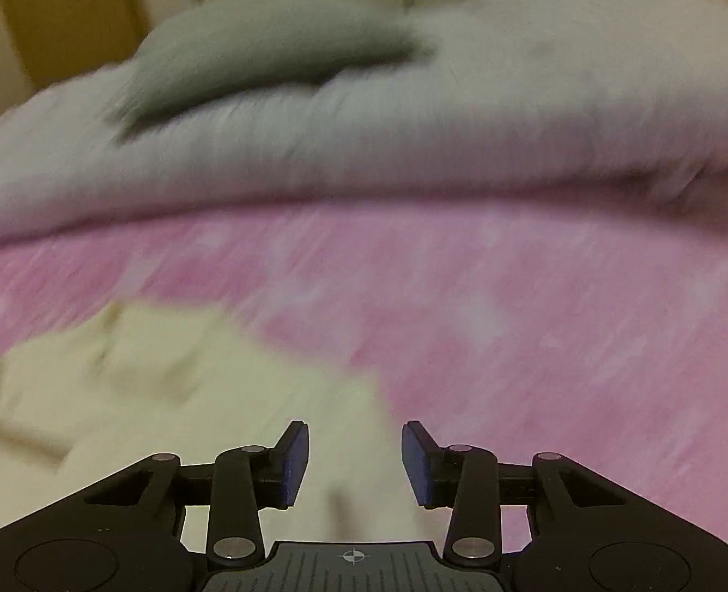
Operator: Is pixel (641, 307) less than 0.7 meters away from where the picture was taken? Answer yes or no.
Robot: yes
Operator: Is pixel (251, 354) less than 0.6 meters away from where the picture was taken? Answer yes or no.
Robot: yes
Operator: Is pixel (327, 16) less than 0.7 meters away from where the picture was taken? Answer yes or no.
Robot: yes
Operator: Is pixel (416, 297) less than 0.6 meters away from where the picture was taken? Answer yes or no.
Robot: yes
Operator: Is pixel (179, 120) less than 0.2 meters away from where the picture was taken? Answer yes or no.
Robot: no
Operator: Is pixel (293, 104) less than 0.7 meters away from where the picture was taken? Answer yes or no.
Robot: yes
